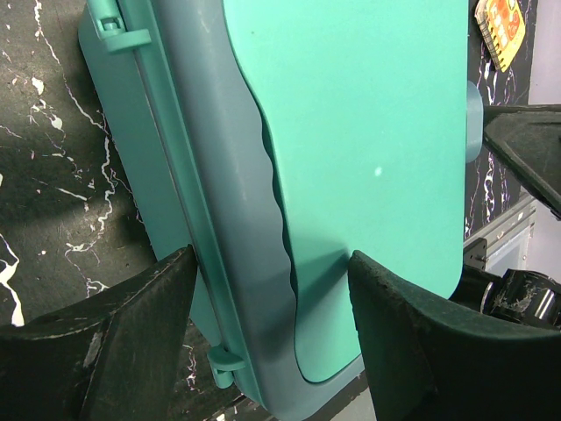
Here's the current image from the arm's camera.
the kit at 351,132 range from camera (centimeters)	13.3
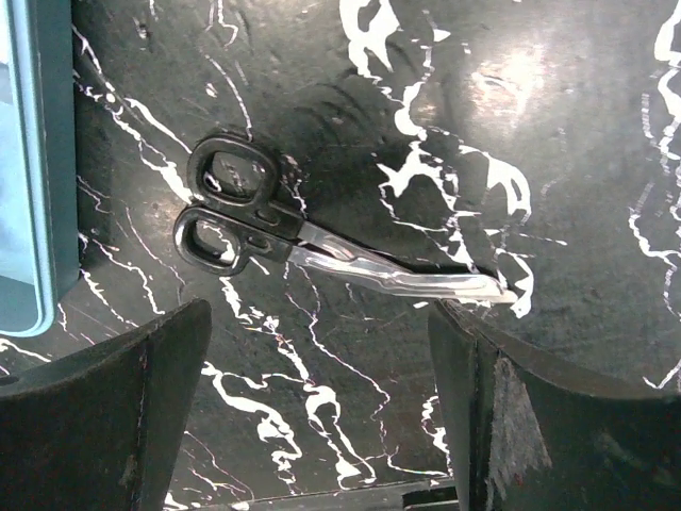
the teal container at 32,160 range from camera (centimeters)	13.2
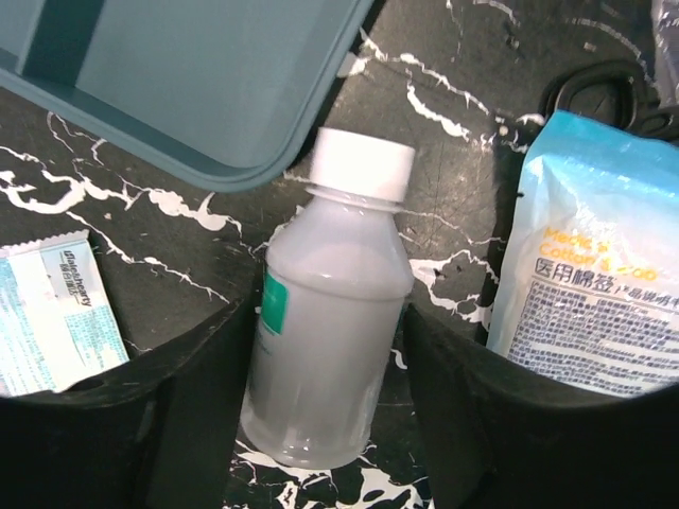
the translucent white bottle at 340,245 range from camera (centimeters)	11.1
